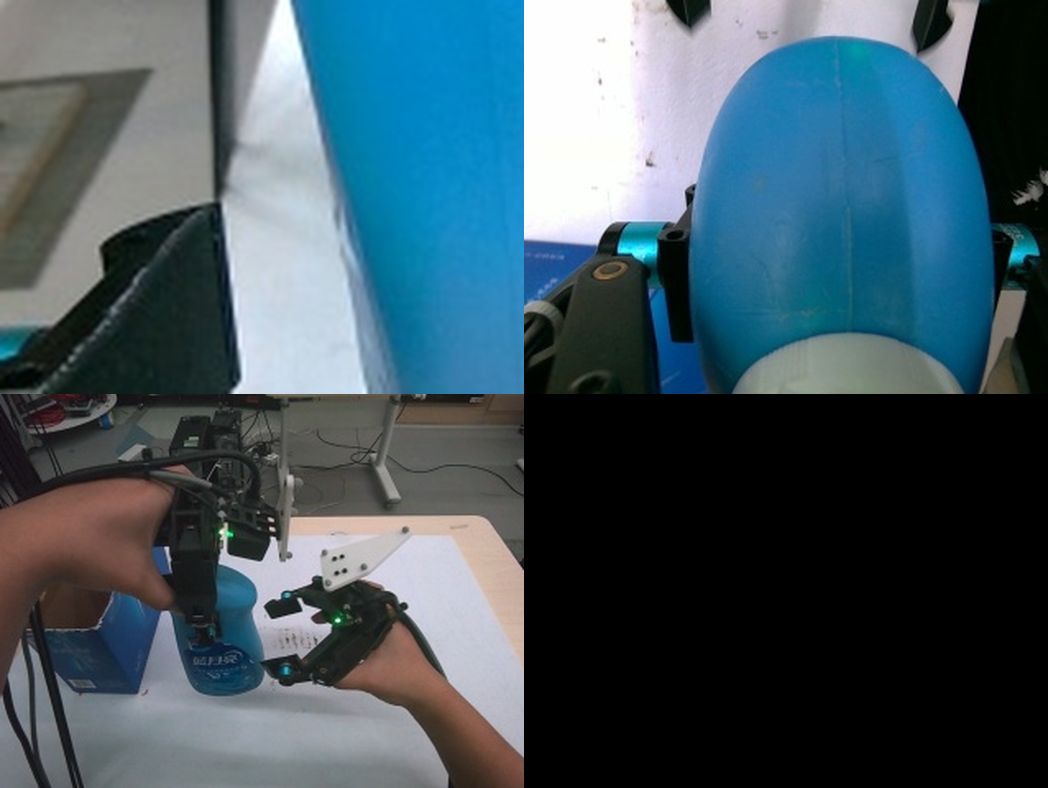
Checking: how far is pixel (315, 308) from my camera right now (centimetres)? Format: JSON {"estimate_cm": 32}
Checking: how far is pixel (2, 113) from my camera right now (centimetres)? Format: JSON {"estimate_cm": 203}
Checking: how far is pixel (162, 78) from my camera right now (centimetres)? Format: JSON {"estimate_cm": 200}
Checking: how far is pixel (315, 246) from my camera right now (centimetres)? Format: JSON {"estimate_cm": 34}
